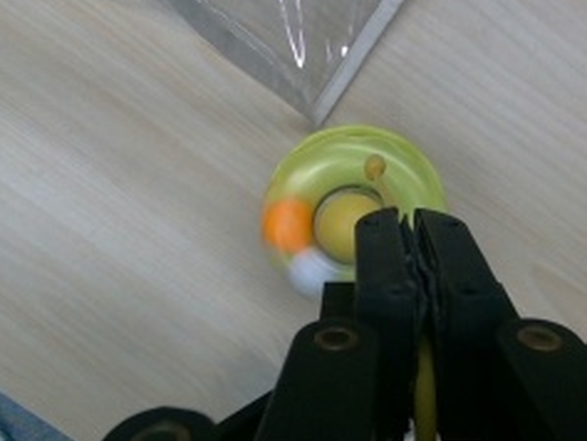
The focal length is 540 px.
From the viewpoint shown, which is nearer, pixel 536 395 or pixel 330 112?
pixel 536 395

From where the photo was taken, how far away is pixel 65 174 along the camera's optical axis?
13.38 inches

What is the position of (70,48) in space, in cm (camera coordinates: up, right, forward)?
(10.2, -13.0, 33.5)

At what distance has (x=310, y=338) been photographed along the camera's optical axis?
75 mm

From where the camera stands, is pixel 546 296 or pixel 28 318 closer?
pixel 546 296

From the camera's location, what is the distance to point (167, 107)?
0.333 meters

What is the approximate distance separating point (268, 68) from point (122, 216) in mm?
125

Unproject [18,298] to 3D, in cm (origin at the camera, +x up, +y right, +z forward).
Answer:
(-4.7, -16.5, 34.7)

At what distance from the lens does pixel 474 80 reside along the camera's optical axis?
1.041 feet

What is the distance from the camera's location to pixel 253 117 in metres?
0.329

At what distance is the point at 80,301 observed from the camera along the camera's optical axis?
0.344 metres

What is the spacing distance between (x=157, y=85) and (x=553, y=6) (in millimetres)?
245

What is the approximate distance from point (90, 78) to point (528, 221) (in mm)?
279

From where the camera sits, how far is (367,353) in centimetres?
7.0

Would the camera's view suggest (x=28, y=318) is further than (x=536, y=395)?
Yes

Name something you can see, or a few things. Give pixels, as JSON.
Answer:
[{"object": "yellow-green ring toy", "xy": [355, 211]}]

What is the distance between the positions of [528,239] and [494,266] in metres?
0.028

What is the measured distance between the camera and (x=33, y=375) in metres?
0.349
